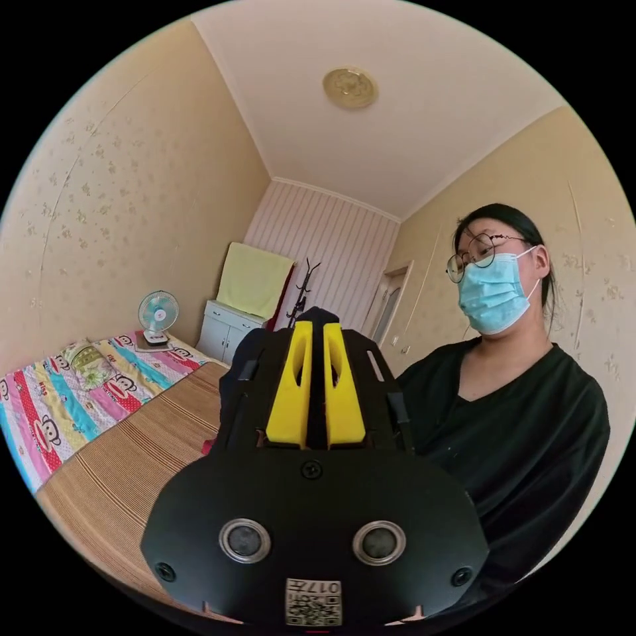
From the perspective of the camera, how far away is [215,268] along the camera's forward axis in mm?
2430

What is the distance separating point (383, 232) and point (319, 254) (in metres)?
1.148

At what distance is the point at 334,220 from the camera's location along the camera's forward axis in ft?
9.260

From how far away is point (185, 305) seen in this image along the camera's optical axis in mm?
2030

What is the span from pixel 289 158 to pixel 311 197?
2.616ft

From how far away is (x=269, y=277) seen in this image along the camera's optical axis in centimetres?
256.6

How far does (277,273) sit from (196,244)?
1171 millimetres

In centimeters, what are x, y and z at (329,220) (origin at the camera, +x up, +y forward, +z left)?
(173.4, 282.6, -14.3)

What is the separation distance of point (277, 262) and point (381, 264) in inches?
64.94

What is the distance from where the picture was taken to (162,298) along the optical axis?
1.259 metres

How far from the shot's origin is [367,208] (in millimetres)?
2765

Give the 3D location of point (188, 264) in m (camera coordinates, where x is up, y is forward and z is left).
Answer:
(0.717, 1.833, 1.582)

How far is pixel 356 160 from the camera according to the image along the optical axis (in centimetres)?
182.1

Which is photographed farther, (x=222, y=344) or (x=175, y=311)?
(x=222, y=344)

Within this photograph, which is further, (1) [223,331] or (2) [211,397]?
(1) [223,331]

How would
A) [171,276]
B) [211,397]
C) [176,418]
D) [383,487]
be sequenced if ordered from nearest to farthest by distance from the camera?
[383,487]
[176,418]
[211,397]
[171,276]

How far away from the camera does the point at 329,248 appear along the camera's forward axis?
2.883 m

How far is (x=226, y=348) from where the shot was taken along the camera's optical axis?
8.275 feet

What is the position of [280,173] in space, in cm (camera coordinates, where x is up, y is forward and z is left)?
(262.6, 256.7, 70.2)

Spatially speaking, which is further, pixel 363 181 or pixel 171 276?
pixel 363 181

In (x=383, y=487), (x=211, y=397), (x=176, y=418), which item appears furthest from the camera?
(x=211, y=397)

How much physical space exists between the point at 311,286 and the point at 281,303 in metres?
0.547

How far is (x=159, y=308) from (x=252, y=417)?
1.836 metres
